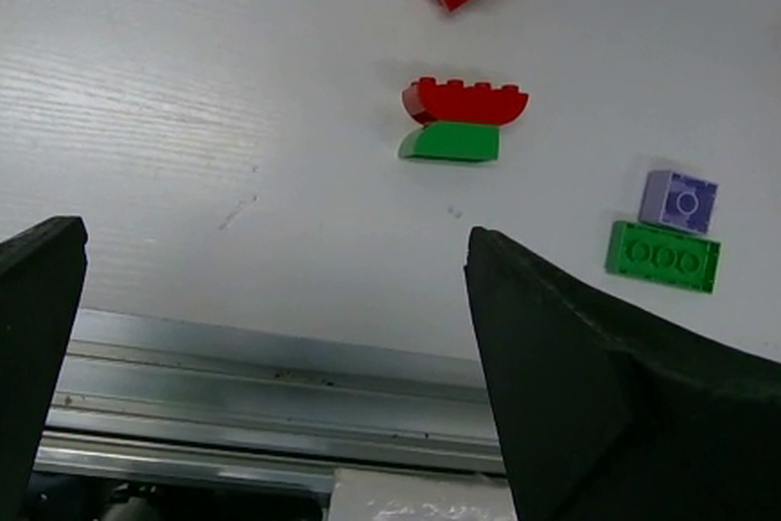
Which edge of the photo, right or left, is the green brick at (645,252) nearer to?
right
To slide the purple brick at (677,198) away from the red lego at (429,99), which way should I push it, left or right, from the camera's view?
right
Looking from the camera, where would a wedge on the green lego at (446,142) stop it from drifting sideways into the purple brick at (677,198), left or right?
right
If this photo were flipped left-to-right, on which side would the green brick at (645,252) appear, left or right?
left
